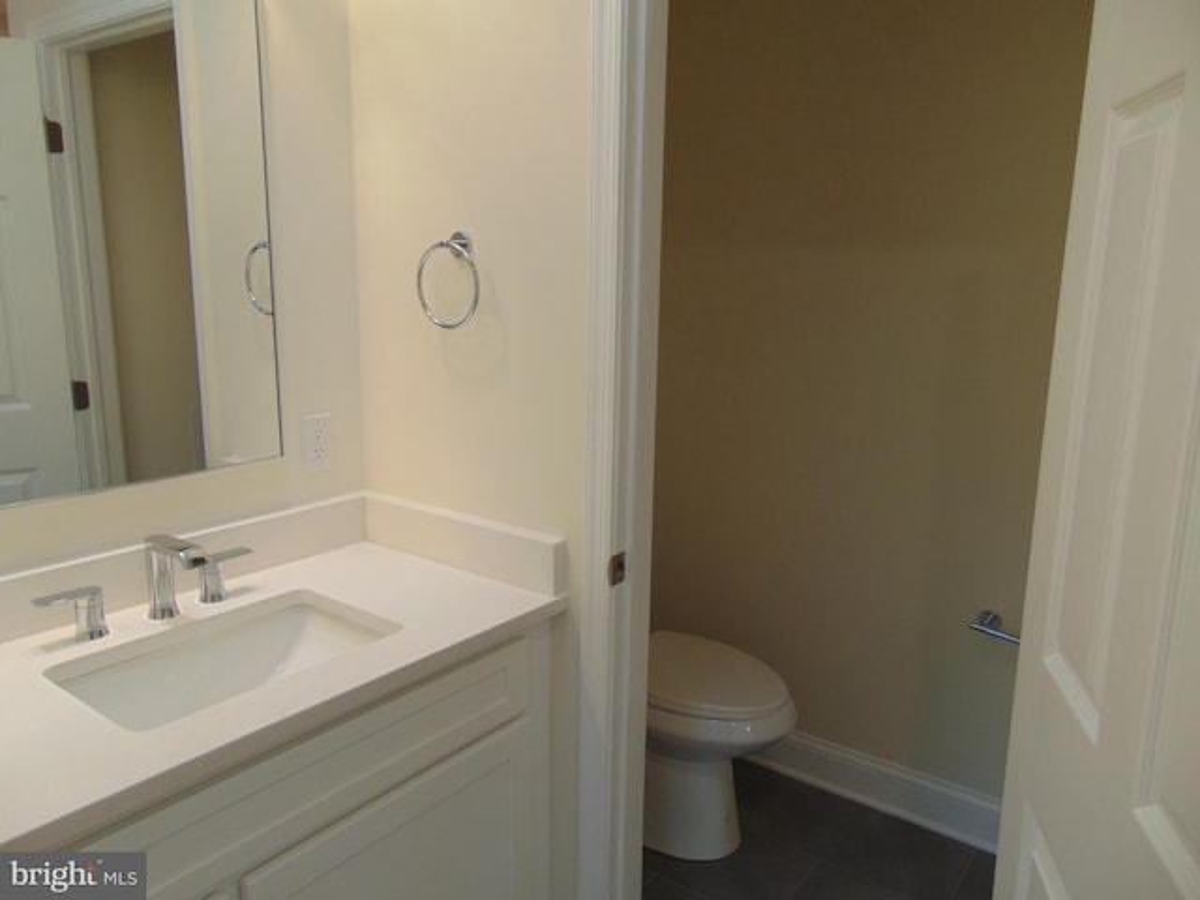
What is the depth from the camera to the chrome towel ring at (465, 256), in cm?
149.5
